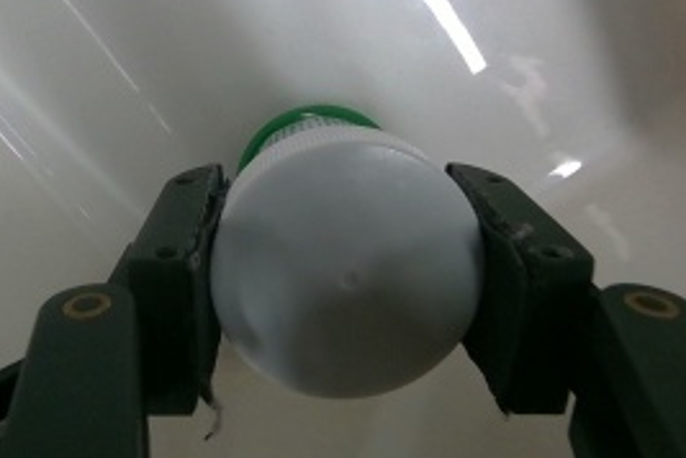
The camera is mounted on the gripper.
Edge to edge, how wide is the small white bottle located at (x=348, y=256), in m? Around 0.04 m across.
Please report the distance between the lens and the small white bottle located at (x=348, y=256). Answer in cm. Close to 8 cm.
